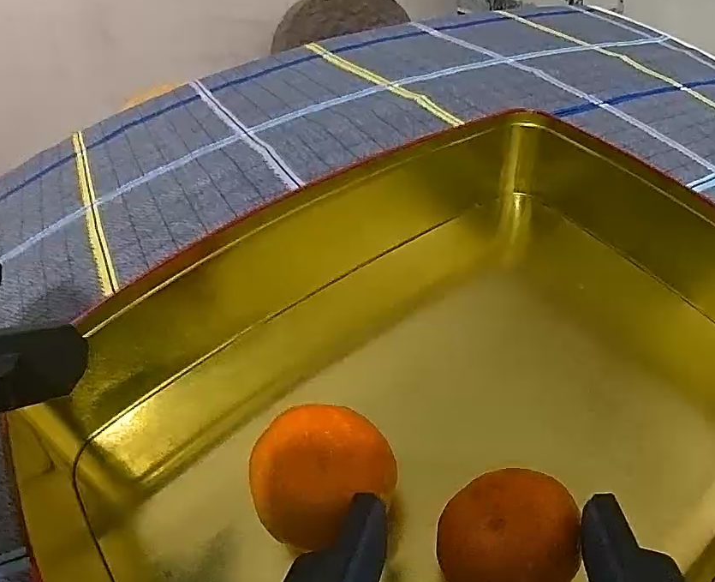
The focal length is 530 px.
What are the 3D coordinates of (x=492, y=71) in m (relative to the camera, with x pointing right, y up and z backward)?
(0.096, 0.173, -0.376)

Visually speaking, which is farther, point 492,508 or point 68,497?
point 68,497

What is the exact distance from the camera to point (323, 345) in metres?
0.20

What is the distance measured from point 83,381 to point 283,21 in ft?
5.04

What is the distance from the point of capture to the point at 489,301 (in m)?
0.20

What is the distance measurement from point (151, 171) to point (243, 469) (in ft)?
0.75

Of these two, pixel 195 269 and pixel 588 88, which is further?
pixel 588 88

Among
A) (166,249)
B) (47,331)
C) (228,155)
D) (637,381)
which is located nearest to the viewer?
(47,331)

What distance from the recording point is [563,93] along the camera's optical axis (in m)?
0.34

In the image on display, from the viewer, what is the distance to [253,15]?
4.605 ft

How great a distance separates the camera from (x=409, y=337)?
193 millimetres

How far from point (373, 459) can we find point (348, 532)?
0.113 feet

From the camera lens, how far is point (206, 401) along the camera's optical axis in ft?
0.60

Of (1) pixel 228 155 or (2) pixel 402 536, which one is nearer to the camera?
(2) pixel 402 536

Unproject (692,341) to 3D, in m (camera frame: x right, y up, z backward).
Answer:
(0.128, -0.017, -0.173)

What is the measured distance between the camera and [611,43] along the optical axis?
43.8 cm

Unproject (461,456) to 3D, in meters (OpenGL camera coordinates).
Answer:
(0.032, -0.051, -0.156)

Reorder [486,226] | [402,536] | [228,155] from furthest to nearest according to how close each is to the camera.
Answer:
[228,155] > [486,226] > [402,536]

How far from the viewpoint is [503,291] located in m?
0.20

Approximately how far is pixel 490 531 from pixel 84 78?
159.1 centimetres

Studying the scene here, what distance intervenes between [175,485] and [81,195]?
0.784ft

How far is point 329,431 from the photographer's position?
13.1cm

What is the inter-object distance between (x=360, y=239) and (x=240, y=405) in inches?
3.11
